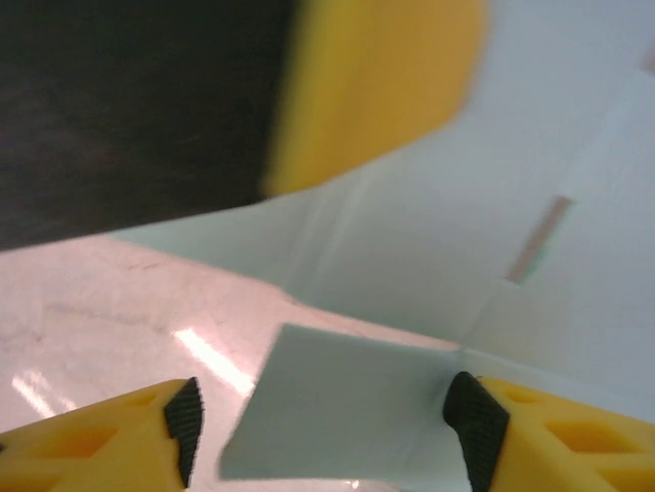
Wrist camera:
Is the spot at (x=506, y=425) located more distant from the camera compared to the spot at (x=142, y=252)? no
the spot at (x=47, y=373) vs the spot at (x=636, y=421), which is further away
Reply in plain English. That's the spot at (x=47, y=373).
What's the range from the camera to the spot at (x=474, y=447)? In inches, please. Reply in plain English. 3.3 in, roughly.
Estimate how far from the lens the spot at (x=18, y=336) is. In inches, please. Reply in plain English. 8.7 in from the camera.
